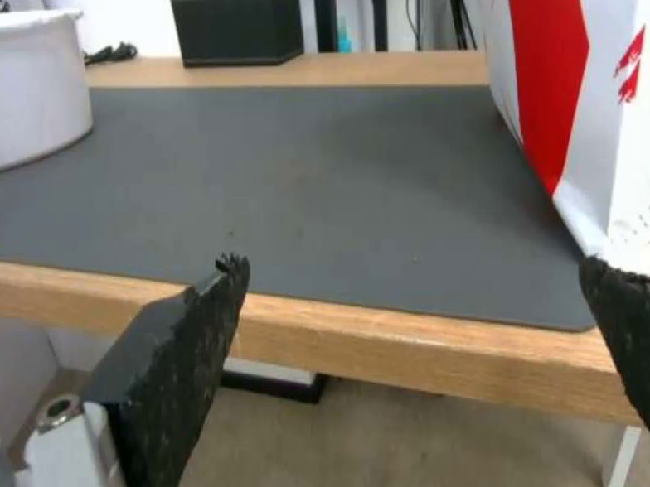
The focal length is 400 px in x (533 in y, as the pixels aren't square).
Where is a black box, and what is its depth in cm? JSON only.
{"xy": [248, 26], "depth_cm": 72.1}
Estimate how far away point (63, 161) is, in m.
0.418
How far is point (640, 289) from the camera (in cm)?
10.1
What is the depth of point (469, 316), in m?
0.221
